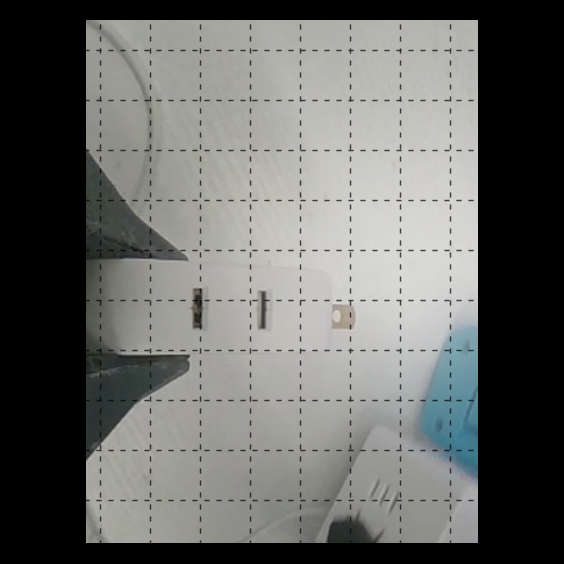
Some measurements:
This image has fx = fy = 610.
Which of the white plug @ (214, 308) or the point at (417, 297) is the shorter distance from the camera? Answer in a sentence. The white plug @ (214, 308) is nearer.
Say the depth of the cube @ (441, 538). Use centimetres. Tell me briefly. 19.8 cm or so.
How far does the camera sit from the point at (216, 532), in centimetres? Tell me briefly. Somewhere near 26.5 cm.
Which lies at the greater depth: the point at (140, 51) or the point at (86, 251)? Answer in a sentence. The more distant is the point at (140, 51).
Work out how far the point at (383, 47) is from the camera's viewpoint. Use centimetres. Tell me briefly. 23.8 cm or so.
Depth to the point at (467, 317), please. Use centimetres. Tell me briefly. Somewhere near 27.2 cm.
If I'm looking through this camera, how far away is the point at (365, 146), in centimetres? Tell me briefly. About 24.5 cm from the camera.
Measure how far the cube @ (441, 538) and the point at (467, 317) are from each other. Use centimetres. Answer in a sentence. The distance is about 10.6 cm.
